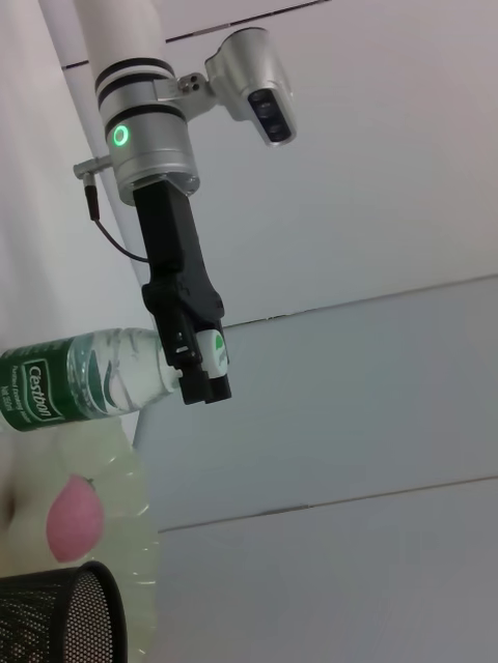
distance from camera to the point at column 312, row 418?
0.740 metres, roughly.
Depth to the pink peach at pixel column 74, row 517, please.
Maybe 0.451 metres.
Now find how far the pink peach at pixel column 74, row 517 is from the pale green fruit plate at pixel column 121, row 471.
I get 0.134 metres.
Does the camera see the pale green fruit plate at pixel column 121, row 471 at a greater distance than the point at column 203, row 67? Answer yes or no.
No.
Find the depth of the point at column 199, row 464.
Its depth is about 0.721 metres.
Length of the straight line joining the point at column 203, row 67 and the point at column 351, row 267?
That's roughly 0.336 metres.
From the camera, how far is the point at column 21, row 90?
0.638 metres.
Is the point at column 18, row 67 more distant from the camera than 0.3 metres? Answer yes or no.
Yes.
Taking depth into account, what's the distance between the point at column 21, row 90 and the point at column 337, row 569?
Close to 0.553 metres.
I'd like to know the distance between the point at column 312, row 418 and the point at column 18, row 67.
It's about 0.489 metres.
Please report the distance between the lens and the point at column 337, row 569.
Around 0.556 metres.
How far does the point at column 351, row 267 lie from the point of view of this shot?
Estimated at 0.914 metres.
